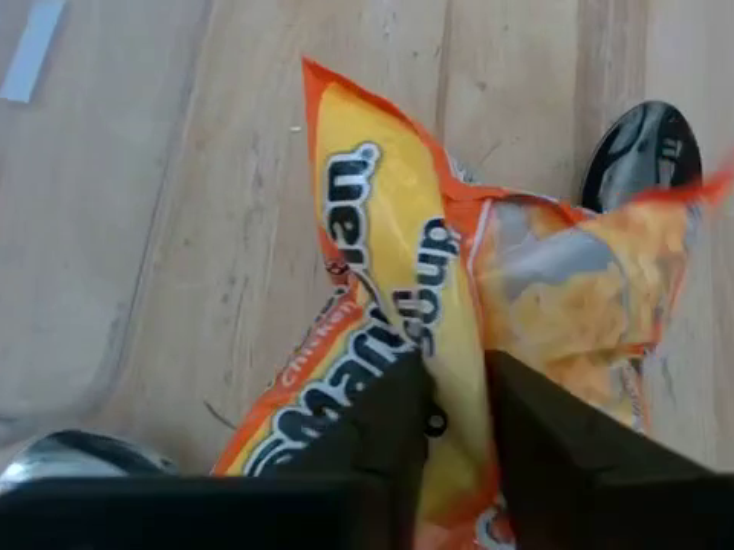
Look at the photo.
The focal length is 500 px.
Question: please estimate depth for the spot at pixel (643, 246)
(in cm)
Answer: 10.6 centimeters

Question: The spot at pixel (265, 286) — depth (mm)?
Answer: 158 millimeters

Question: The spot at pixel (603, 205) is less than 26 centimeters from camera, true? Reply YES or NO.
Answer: YES

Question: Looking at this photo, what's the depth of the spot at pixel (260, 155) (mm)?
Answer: 167 millimeters

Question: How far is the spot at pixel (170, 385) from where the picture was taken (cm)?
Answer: 15.3 centimeters

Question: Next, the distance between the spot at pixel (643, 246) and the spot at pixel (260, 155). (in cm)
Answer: 11.9 centimeters

